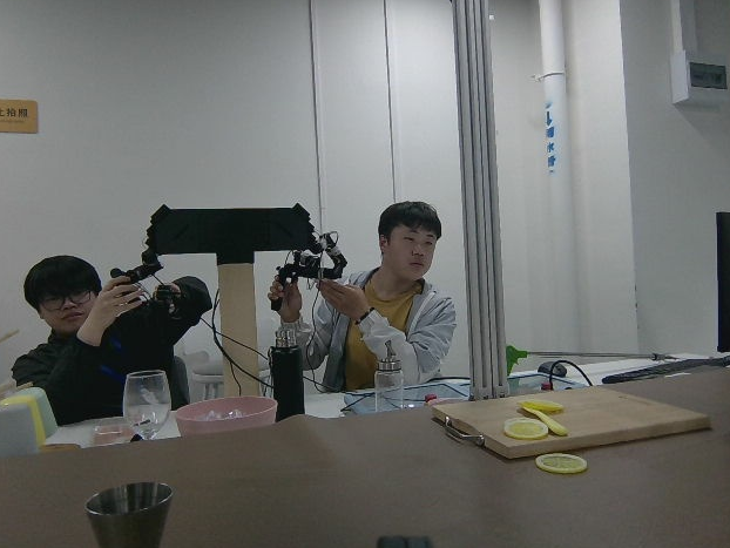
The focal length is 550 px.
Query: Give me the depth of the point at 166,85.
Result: approx. 267.2 cm
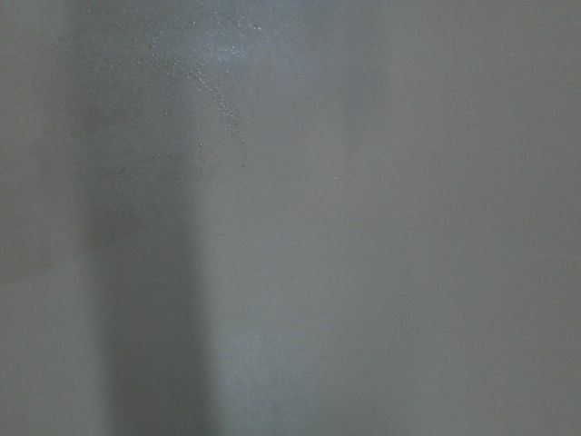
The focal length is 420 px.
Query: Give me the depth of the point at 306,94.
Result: approx. 37.1 cm
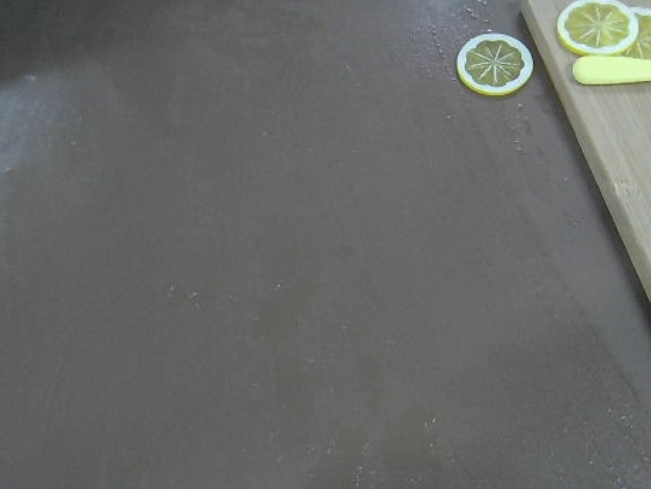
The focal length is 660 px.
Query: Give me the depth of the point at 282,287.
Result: approx. 45.6 cm
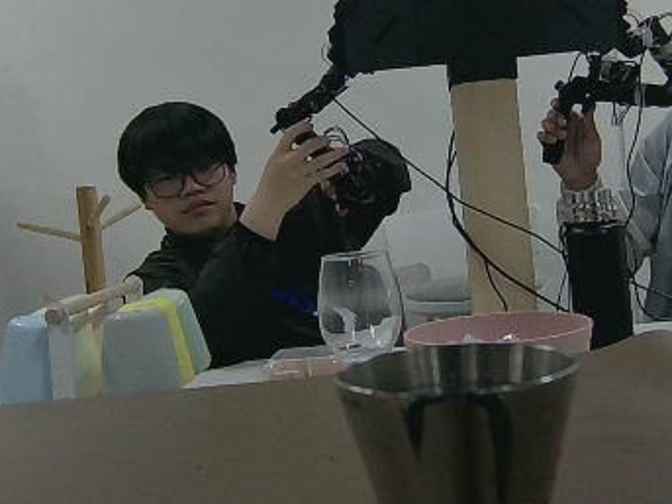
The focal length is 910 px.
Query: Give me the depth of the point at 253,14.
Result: approx. 262.3 cm
